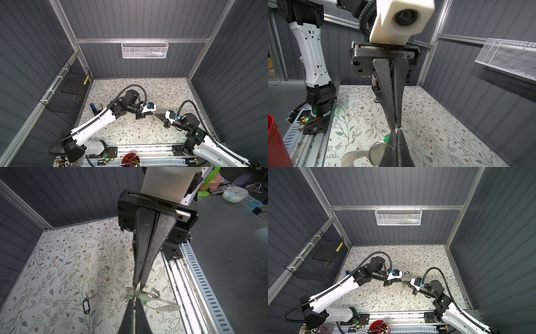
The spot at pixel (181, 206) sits 4.5 in from the camera.
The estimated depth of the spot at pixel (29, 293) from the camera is 16.3 in.
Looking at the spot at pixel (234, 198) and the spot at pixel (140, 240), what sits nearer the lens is the spot at pixel (140, 240).
